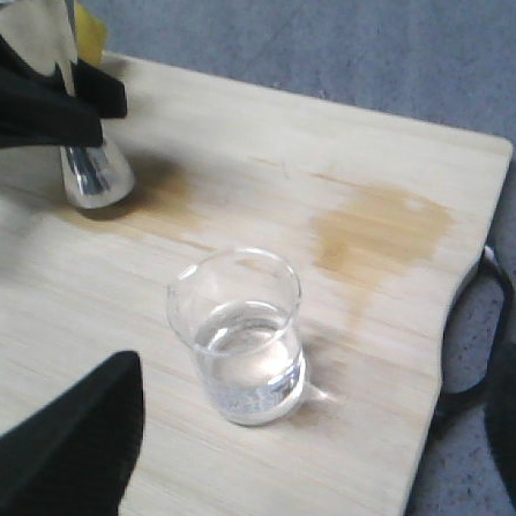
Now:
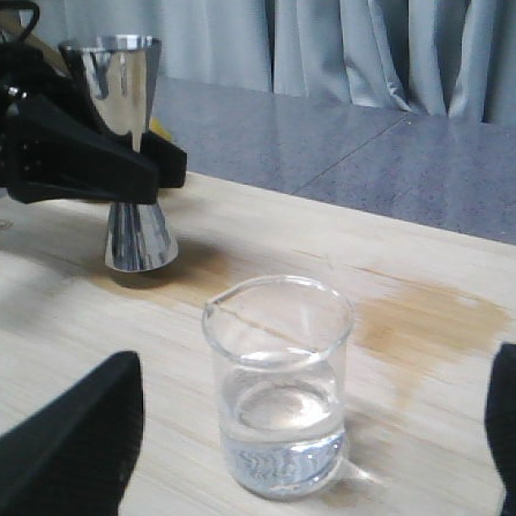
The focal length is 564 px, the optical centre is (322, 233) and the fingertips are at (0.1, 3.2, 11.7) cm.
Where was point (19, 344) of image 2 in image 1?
[6, 296]
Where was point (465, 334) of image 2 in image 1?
[411, 243]
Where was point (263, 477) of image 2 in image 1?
[240, 410]
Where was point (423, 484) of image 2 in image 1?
[371, 399]
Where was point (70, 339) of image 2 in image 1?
[52, 285]
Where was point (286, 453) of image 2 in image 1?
[256, 395]
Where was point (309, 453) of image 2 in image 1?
[277, 387]
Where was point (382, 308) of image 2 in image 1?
[336, 221]
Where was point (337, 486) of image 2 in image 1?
[302, 408]
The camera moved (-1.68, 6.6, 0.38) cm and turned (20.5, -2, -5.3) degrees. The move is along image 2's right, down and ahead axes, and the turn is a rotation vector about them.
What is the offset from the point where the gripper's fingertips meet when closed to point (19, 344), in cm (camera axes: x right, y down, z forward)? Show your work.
Same point in image 1: (6, 296)
Lens distortion: small
With the camera's turn undone = (6, 296) rotated by (-20.5, 2, 5.3) degrees = (-14, 482)
Disparity in y = 482 - 344 = 138 px
Pixels from centre = 482 - 233 = 249 px
Depth = (focal length · move down - pixels from centre · move ahead) / disparity = (564 · 6.6 - 249 · 0.38) / 138 = (3722.4 - 94.62) / 138 = 3627.78 / 138 = 26.3 cm
Right of the camera = (x - centre x) · depth / focal length = (19 - 322) · 26.3 / 564 = -14.1 cm
Down from the camera = (y - centre y) · depth / focal length = (344 - 233) · 26.3 / 564 = 5.2 cm
From the fingertips = (right, down, depth) - fingertips = (-14.1, 5.2, 26.3) - (0.1, 3.2, 11.7) = (-14.2, 2.0, 14.6) cm
Between the fingers? no
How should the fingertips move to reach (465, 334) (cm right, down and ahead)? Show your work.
Same point in image 1: (411, 243)
Lens distortion: small
With the camera's turn undone = (411, 243) rotated by (-20.5, 2, 5.3) degrees = (428, 466)
Disparity in y = 466 - 334 = 132 px
Pixels from centre = 466 - 233 = 233 px
Depth = (focal length · move down - pixels from centre · move ahead) / disparity = (564 · 6.6 - 233 · 0.38) / 132 = (3722.4 - 88.54) / 132 = 3633.86 / 132 = 27.5 cm
Right of the camera = (x - centre x) · depth / focal length = (465 - 322) · 27.5 / 564 = 7.0 cm
Down from the camera = (y - centre y) · depth / focal length = (334 - 233) · 27.5 / 564 = 4.9 cm
From the fingertips = (right, down, depth) - fingertips = (7.0, 4.9, 27.5) - (0.1, 3.2, 11.7) = (6.9, 1.7, 15.8) cm
Between the fingers? no
